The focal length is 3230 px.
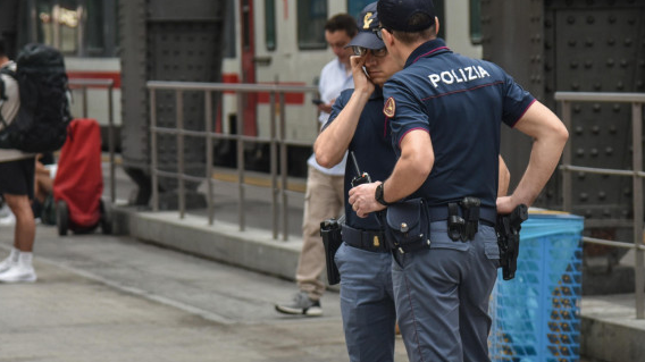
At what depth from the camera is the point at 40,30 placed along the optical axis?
2217 inches

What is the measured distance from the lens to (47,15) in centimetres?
5550

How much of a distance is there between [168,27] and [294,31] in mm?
11300

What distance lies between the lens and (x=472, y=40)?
31.4 meters

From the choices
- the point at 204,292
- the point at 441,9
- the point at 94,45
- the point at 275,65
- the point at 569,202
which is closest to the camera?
the point at 569,202

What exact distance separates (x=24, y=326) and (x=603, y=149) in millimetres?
3469

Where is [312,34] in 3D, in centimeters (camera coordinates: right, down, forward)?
(-11, -171, 3771)

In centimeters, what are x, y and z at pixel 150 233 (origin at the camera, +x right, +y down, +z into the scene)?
(-143, 44, 2692)

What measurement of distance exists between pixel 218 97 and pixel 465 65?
602 inches

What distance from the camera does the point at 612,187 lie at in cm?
1767

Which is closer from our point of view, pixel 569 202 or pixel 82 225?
pixel 569 202

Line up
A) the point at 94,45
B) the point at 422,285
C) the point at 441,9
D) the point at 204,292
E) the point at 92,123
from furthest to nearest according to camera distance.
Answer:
1. the point at 94,45
2. the point at 441,9
3. the point at 92,123
4. the point at 204,292
5. the point at 422,285

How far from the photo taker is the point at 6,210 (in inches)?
1239

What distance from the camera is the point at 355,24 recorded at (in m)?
18.7

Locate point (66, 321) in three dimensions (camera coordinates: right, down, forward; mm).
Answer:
(-1482, 815, 18691)

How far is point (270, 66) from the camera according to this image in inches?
1580

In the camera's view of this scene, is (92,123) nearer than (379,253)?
No

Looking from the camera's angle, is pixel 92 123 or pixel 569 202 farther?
pixel 92 123

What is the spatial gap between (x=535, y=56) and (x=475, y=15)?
46.5 feet

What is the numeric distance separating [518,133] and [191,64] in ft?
34.4

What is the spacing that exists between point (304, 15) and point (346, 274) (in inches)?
1105

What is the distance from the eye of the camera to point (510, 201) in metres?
10.0

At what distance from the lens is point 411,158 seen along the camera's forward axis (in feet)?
30.7
